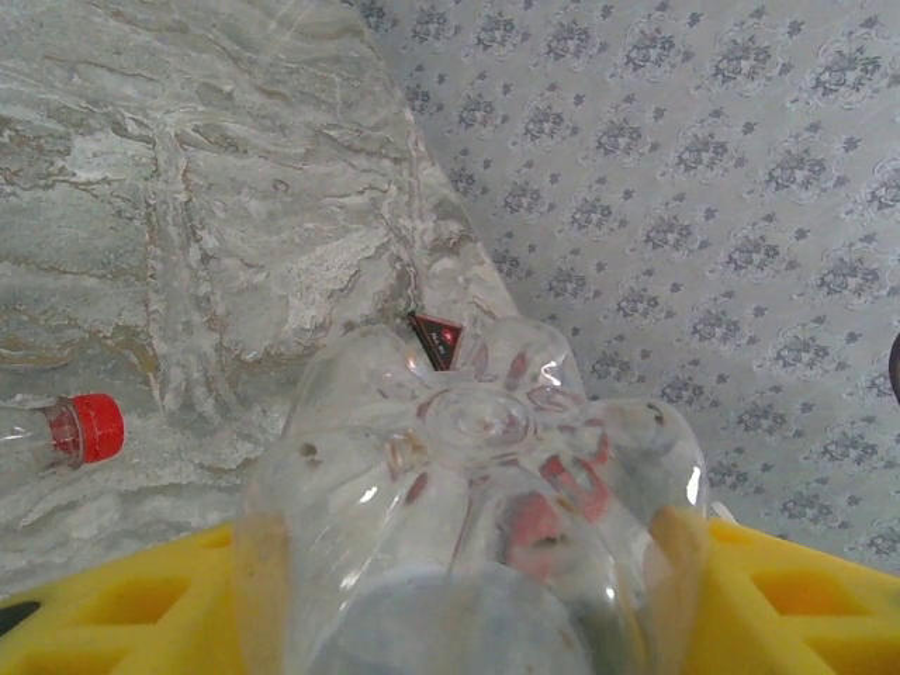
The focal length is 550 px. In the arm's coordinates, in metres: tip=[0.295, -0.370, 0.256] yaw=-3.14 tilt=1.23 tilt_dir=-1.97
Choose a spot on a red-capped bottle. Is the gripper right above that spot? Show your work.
Red-capped bottle: at (71, 429)
Where the gripper would land: (464, 545)
Gap right in the picture ≈ -0.028 m
Gap up in the picture ≈ 0.077 m
Picture right, in the arm's axes = (cos(yaw), sin(yaw)) = (cos(-3.14), sin(-3.14)) = (-1.000, -0.002)
Picture up, in the arm's axes = (-sin(yaw), cos(yaw)) = (0.002, -1.000)
Move = gap right * picture right + gap up * picture up = -0.028 * (-1.000, -0.002) + 0.077 * (0.002, -1.000) = (0.028, -0.077) m
Target = tip + move = (0.295, -0.370) + (0.028, -0.077) = (0.323, -0.447) m
Length of the move = sqrt(0.028^2 + (-0.077)^2) = 0.082 m
Lined up (within 0.02 m)? 0.082 >= 0.02, so no
